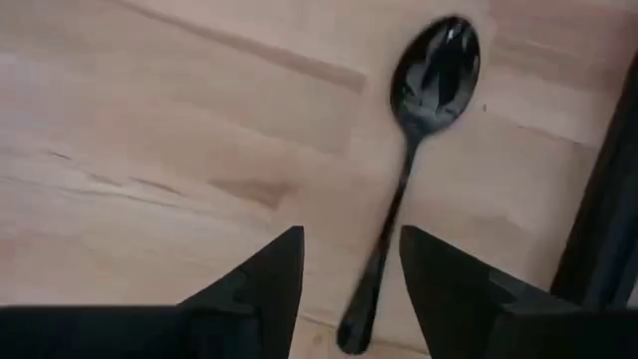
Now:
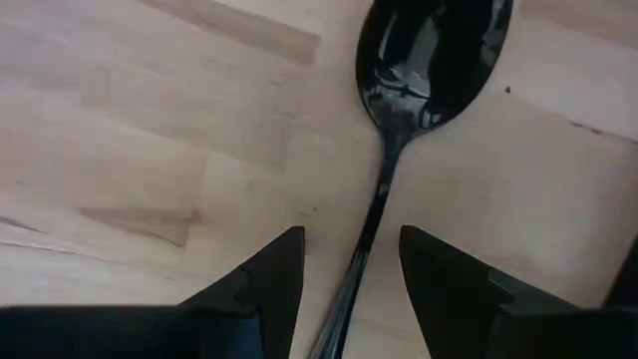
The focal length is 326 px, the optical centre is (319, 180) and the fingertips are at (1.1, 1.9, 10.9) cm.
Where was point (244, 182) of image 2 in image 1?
[318, 165]
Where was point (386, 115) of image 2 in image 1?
[408, 121]
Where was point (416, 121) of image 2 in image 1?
[428, 125]
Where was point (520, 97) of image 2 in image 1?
[494, 111]
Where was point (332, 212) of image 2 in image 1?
[374, 187]
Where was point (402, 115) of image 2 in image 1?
[419, 120]
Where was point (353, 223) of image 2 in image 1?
[386, 196]
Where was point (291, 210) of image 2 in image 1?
[347, 185]
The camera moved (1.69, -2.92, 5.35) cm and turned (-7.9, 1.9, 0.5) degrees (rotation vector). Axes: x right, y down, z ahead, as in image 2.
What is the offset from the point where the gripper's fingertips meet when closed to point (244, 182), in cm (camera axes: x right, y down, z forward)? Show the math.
Same point in image 1: (318, 165)
Lens distortion: small
With the camera's turn undone = (318, 165) rotated by (7.9, -1.9, -0.5) degrees = (307, 119)
Disparity in x = 307 − 244 = 63 px
Pixels from centre = 307 − 319 = -12 px
Depth = (focal length × move right − pixels from centre × move ahead) / disparity = (326 × 1.69 − (-12) × 5.35) / 63 = (550.94 − (-64.2)) / 63 = 615.14 / 63 = 9.8 cm
Right of the camera = (x − centre x) × depth / focal length = (244 − 319) × 9.8 / 326 = -2.3 cm
Down from the camera = (y − centre y) × depth / focal length = (182 − 180) × 9.8 / 326 = 0.1 cm
Offset = (right, down, depth) − fingertips = (-2.3, 0.1, 9.8) − (1.1, 1.9, 10.9) = (-3.4, -1.8, -1.1) cm
Would the fingertips close on that exact spot? no
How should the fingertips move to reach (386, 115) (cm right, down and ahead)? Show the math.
Same point in image 1: (408, 121)
Lens distortion: small
With the camera's turn undone = (408, 121) rotated by (7.9, -1.9, -0.5) degrees = (399, 73)
Disparity in y = 73 − 115 = -42 px
Pixels from centre = 73 − 180 = -107 px
Depth = (focal length × move down − pixels from centre × move ahead) / disparity = (326 × (-2.92) − (-107) × 5.35) / (-42) = (-951.92 − (-572.45)) / (-42) = -379.47 / (-42) = 9.0 cm
Right of the camera = (x − centre x) × depth / focal length = (386 − 319) × 9.0 / 326 = 1.8 cm
Down from the camera = (y − centre y) × depth / focal length = (115 − 180) × 9.0 / 326 = -1.8 cm
Offset = (right, down, depth) − fingertips = (1.8, -1.8, 9.0) − (1.1, 1.9, 10.9) = (0.7, -3.7, -1.9) cm
Would the fingertips close on that exact spot? no
